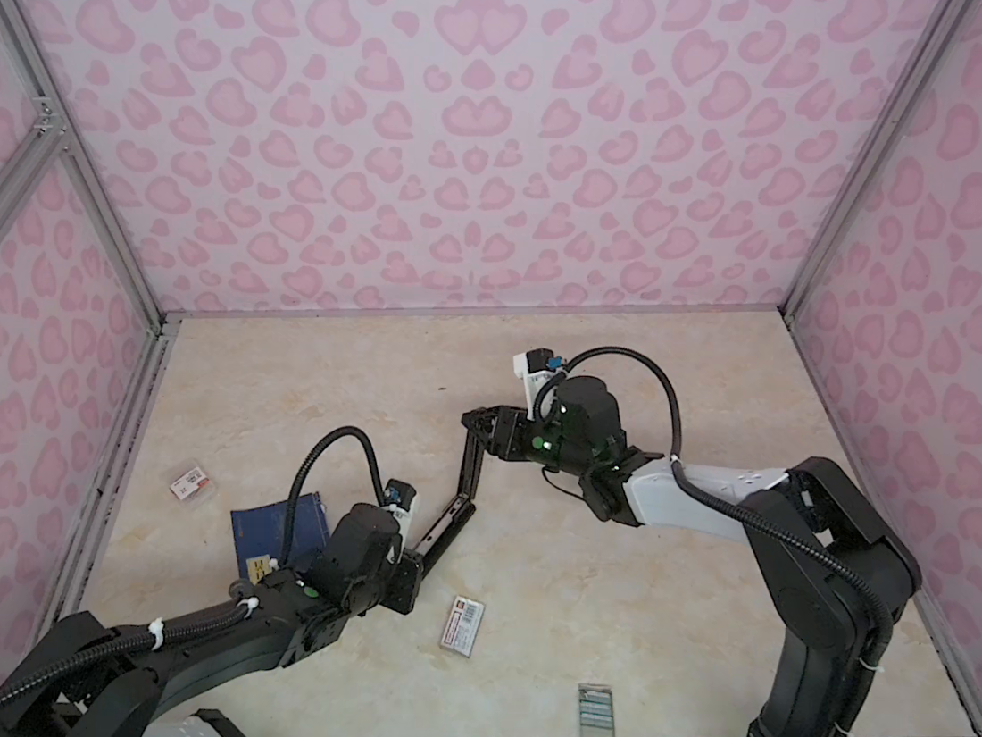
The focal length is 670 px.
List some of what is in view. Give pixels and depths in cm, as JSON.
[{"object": "small red white staple box", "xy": [192, 481], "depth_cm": 97.2}]
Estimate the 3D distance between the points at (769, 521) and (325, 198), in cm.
81.8
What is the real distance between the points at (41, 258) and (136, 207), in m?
0.191
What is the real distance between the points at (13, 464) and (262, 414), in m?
0.346
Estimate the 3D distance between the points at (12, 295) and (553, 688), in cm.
85.8
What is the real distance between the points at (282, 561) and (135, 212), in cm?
68.4
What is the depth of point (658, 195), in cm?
108.6
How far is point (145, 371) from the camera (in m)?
1.189
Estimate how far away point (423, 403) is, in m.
1.102
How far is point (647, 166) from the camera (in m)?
1.046
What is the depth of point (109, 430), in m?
1.120
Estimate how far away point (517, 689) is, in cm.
82.5
